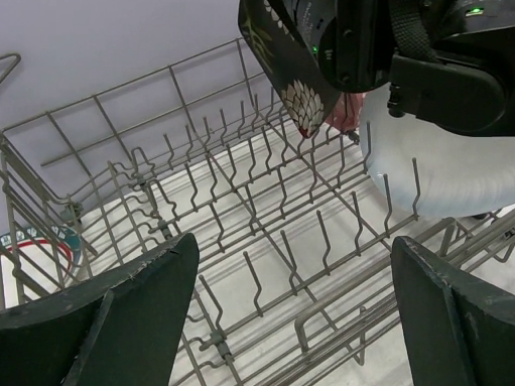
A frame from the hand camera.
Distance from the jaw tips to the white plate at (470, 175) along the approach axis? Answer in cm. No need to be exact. 20 centimetres
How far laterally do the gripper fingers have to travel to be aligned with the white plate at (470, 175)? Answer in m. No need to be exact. 0.17 metres right
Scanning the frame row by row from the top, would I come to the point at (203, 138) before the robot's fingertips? yes
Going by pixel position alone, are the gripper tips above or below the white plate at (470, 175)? below
